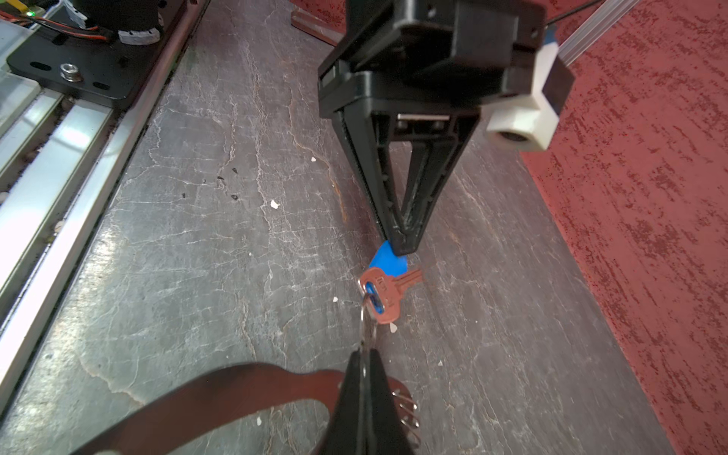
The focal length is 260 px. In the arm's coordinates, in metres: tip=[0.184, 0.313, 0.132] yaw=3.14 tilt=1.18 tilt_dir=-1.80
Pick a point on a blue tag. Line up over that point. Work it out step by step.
Blue tag: pixel (384, 259)
Going straight down, the gripper lands at: (280, 397)
Offset right in the picture ≈ 0.025 m
Offset up in the picture ≈ 0.059 m
Picture right, in the arm's axes = (cos(yaw), sin(yaw)) = (cos(3.14), sin(3.14)) = (-1.000, 0.002)
Picture up, in the arm's axes = (-sin(yaw), cos(yaw)) = (-0.002, -1.000)
Move = offset right × picture right + offset up × picture up = 0.025 × (-1.000, 0.002) + 0.059 × (-0.002, -1.000) = (-0.025, -0.059) m
Target = tip + move = (0.184, 0.313) + (-0.025, -0.059) = (0.159, 0.254) m
Distance to move = √((-0.025)² + (-0.059)²) = 0.064 m
Lined up to begin with (within 0.02 m)? 0.064 ≥ 0.02, so no
